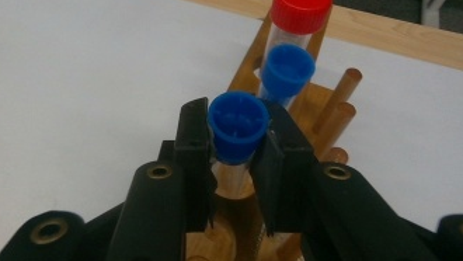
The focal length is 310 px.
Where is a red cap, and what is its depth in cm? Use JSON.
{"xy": [302, 0], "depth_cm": 11.0}
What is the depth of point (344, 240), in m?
0.054
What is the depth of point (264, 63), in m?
0.087
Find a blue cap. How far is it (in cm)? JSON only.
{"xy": [239, 114], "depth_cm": 8.8}
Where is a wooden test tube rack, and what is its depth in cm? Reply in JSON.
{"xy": [230, 251], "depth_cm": 16.4}
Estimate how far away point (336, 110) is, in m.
0.158
